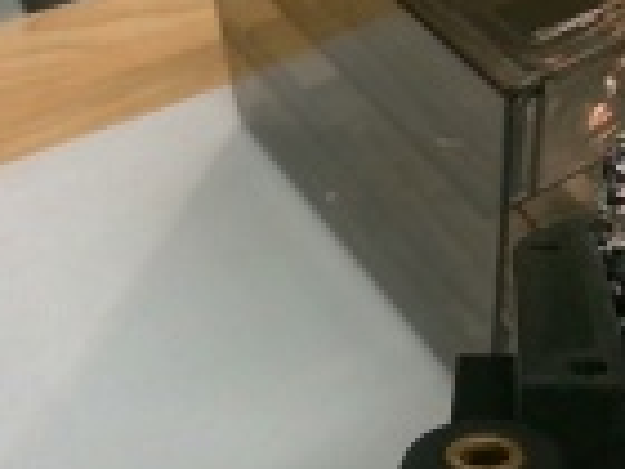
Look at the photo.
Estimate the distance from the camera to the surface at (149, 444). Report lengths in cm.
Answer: Approximately 24.7 cm.
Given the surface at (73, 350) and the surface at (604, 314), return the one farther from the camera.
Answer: The more distant is the surface at (73, 350).
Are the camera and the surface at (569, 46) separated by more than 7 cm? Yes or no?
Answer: yes
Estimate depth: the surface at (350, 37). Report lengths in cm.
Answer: Somewhere near 21.0 cm.
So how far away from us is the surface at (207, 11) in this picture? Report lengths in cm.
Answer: It's 38.7 cm away.
